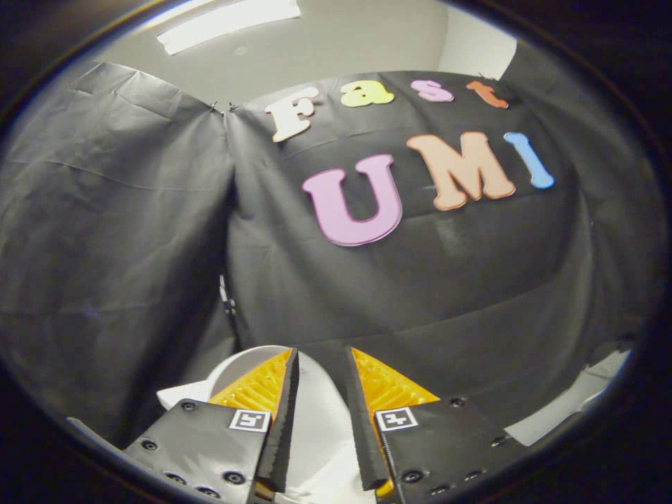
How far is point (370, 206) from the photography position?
26.54 inches

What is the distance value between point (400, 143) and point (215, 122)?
2.728 ft

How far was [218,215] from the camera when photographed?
68.6 cm

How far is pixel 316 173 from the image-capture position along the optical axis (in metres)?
0.729

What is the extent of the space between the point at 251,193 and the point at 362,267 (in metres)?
0.492

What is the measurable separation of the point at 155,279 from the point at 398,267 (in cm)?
65.7

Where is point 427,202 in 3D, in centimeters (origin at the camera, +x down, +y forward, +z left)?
(-17.0, 63.1, -27.2)

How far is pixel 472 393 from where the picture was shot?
0.491 meters

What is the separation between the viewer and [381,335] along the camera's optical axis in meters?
0.608

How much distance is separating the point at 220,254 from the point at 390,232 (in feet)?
1.782

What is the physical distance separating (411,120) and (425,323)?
0.791 metres

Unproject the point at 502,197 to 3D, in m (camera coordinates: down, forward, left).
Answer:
(-0.207, 0.579, -0.538)

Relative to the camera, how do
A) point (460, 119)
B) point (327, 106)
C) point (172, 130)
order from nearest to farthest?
1. point (172, 130)
2. point (460, 119)
3. point (327, 106)

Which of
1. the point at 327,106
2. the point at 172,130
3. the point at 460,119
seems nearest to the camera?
the point at 172,130

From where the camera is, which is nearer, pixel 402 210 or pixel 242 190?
pixel 402 210

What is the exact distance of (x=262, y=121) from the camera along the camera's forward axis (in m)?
0.817

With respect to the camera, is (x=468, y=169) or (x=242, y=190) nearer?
(x=468, y=169)

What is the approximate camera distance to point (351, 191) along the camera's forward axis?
2.276 feet

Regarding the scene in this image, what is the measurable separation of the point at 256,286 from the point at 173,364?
1.242ft

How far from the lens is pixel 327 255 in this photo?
683 millimetres

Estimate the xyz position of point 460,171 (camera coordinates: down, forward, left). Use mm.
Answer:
(-297, 610, -396)

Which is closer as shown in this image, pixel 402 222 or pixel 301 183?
pixel 402 222

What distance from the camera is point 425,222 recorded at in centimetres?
62.8
